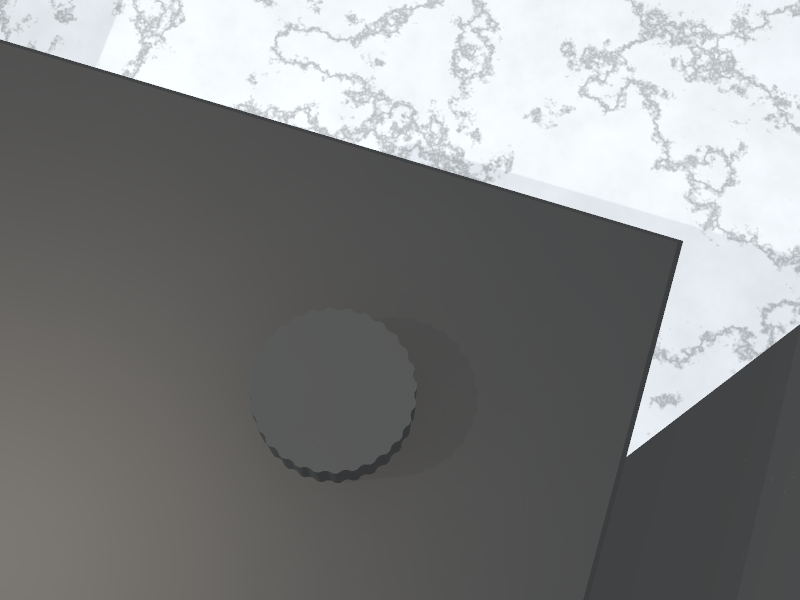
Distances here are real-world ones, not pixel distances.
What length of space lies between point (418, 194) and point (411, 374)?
7.5cm

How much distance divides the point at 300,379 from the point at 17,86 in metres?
0.157

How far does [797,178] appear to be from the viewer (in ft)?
4.229

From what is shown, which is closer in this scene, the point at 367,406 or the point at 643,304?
the point at 367,406

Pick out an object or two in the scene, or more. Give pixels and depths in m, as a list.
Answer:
- cap [333,394]: 0.416 m

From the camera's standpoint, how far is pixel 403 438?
434mm

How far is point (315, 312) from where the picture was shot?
0.423 m

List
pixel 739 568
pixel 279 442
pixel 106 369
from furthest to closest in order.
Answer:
1. pixel 739 568
2. pixel 106 369
3. pixel 279 442

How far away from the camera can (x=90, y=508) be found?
0.430 meters

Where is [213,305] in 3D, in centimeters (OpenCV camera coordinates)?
(-6.5, 0.2, 44.8)

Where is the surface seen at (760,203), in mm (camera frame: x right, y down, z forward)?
(358, -96, 1281)

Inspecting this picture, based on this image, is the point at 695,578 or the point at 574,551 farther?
the point at 695,578

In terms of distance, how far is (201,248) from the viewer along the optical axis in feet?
1.488

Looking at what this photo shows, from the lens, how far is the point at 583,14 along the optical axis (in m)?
1.332

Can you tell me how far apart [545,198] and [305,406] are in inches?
35.14

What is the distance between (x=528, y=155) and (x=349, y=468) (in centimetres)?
91.5

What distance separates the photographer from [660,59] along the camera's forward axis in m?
1.320

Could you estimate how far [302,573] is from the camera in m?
0.425
